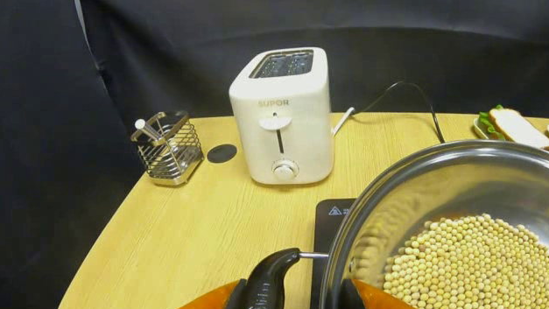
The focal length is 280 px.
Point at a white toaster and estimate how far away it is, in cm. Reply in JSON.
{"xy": [282, 112], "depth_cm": 30.9}
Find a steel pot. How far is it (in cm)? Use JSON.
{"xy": [517, 186], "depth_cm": 19.9}
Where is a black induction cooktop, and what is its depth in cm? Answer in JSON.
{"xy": [332, 217], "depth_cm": 27.3}
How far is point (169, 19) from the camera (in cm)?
48.1
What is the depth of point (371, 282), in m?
0.18
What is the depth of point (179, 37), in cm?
51.1
